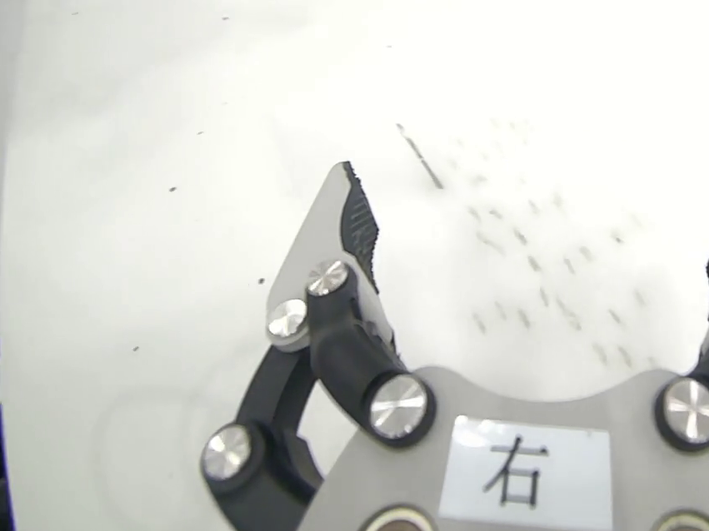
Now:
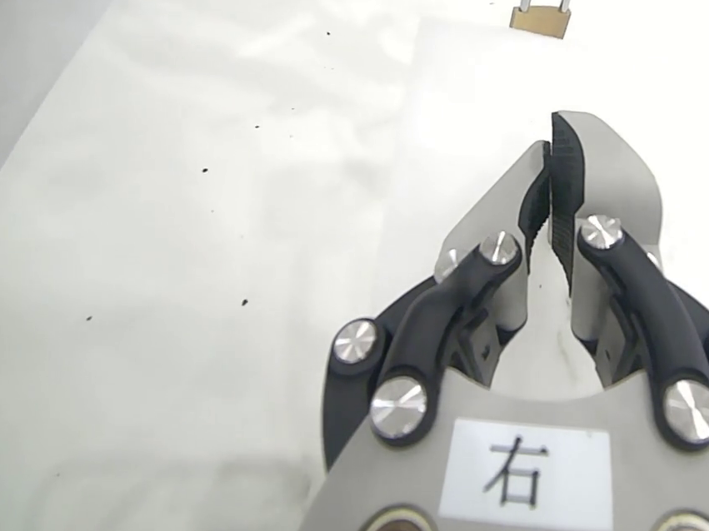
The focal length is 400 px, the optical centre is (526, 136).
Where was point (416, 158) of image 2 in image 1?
[355, 104]
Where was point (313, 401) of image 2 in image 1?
hidden
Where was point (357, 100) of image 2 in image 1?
[279, 72]
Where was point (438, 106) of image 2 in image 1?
[359, 47]
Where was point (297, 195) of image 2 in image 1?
[259, 179]
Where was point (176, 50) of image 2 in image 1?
[91, 96]
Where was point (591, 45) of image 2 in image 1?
out of view
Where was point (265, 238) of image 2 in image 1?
[247, 227]
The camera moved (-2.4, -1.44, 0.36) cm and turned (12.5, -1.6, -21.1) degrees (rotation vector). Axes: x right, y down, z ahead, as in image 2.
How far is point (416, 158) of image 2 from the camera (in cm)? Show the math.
In image 1: (355, 104)
Lens distortion: small
With the camera's turn undone = (355, 104) rotated by (-12.5, 1.6, 21.1) degrees = (376, 133)
Parallax in x = 376 - 416 = -40 px
Pixels from centre = 376 - 526 = -150 px
Depth = (focal length * move right - pixels from centre * move ahead) / parallax = (400 * (-2.4) - (-150) * 0.36) / (-40) = (-960 - (-54)) / (-40) = -906 / (-40) = 22.6 cm
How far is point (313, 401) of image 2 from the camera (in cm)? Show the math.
In image 1: hidden, so can't triangulate
Depth ~ 14.1 cm
